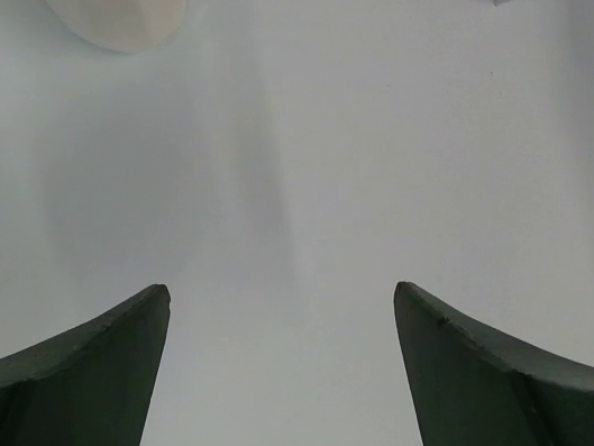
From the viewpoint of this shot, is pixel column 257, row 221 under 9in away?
No.

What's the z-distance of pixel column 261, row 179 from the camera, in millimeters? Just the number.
286

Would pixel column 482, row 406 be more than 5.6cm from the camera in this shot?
Yes.

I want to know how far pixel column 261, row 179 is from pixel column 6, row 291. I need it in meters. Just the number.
0.166

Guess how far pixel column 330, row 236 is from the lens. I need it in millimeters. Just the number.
300

